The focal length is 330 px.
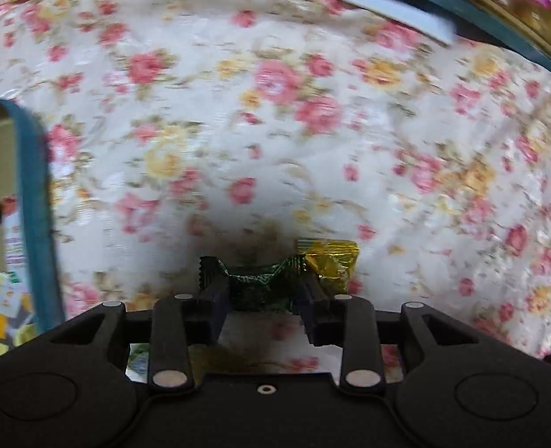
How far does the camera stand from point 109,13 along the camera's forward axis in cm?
14.9

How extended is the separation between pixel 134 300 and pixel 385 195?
0.16 m

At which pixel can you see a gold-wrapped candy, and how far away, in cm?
(331, 262), 16.2 cm

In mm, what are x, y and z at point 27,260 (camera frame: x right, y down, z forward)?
(-128, 21, 134)

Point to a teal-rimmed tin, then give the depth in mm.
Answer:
[34,205], 144 mm

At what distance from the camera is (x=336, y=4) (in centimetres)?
16.4

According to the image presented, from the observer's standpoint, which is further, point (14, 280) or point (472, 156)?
point (472, 156)

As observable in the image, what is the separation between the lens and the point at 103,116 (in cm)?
16.5

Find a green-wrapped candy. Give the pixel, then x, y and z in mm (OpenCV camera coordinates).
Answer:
(260,286), at (-7, 30, 153)

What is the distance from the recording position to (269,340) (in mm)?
177

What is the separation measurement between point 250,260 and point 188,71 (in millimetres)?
113

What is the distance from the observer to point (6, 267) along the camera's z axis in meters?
0.16

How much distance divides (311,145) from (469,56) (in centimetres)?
13.6

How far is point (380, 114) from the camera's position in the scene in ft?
0.59

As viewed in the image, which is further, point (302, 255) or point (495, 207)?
point (495, 207)

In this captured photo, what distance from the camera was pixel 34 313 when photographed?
13.4 cm

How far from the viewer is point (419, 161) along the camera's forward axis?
0.18 metres

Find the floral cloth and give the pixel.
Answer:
(287, 117)

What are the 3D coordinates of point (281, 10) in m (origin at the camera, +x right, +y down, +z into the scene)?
(0.004, -0.126, 0.165)

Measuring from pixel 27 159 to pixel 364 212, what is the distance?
0.19 metres

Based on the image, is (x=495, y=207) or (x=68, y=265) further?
(x=495, y=207)
